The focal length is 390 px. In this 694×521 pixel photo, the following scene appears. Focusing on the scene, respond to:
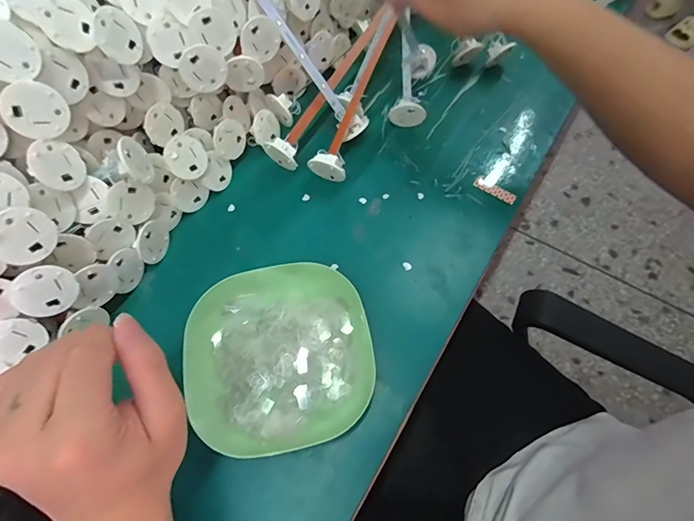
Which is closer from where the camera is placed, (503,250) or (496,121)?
(496,121)

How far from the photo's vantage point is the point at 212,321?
1.100 ft

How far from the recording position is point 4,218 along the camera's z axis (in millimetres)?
260

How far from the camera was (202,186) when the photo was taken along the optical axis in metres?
0.39

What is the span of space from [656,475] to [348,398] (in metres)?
0.24

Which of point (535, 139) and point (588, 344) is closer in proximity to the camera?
point (535, 139)

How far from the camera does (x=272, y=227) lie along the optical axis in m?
0.39

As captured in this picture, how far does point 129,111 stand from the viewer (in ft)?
1.21

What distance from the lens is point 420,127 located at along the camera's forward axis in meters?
0.44

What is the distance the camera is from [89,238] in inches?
12.77

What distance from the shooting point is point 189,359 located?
320 millimetres

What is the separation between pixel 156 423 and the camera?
21.0cm

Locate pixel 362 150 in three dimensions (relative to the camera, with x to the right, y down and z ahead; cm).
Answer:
(1.8, -12.1, 42.4)

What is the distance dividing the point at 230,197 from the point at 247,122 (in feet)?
0.28

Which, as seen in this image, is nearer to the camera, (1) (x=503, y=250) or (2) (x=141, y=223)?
(2) (x=141, y=223)

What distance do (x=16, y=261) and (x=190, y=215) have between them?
146 mm

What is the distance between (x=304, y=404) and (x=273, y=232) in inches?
6.54

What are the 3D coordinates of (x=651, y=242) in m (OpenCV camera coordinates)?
(0.975, -0.059, 1.209)

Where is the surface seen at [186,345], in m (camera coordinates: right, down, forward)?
(-0.130, 0.069, 0.323)

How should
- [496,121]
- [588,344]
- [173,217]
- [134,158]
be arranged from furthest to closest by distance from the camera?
[588,344] > [496,121] > [173,217] > [134,158]

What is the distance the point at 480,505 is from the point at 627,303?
0.99 m

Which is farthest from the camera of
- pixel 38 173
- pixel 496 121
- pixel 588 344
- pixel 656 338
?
pixel 656 338

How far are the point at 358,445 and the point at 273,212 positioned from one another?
229 millimetres
